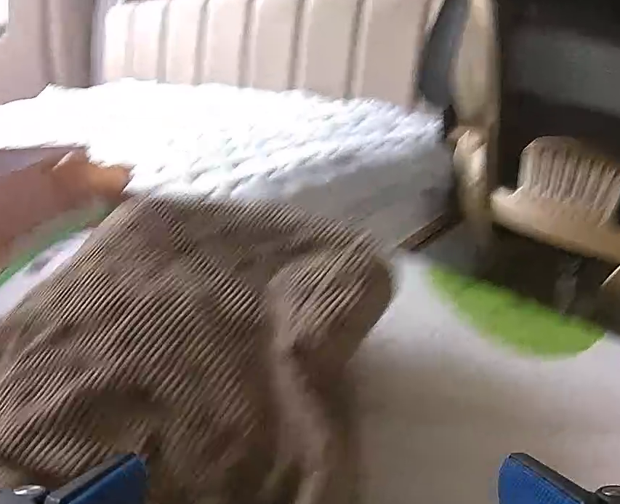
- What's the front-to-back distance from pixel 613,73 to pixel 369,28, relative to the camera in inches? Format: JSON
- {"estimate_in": 23.3}
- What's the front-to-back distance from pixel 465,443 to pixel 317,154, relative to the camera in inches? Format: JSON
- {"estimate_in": 21.5}
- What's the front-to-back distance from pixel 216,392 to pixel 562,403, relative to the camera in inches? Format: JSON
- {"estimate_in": 1.9}
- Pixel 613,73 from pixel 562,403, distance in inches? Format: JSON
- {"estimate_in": 30.4}
